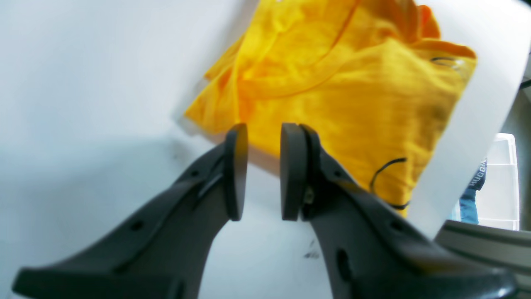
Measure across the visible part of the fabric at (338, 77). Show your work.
Real size: about 18.8 cm
Endpoints: (241, 37), (446, 123)
Apparent size = sqrt((446 - 241)^2 + (123 - 37)^2) = 222 px
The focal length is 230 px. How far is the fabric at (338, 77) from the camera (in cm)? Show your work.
Depth = focal length * real size / apparent size = 230 * 18.8 / 222 = 19.5 cm
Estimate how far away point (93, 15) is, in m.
0.18
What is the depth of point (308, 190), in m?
0.09
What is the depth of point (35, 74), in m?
0.17
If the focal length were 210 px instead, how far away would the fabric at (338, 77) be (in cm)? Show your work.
Depth = focal length * real size / apparent size = 210 * 18.8 / 222 = 17.8 cm
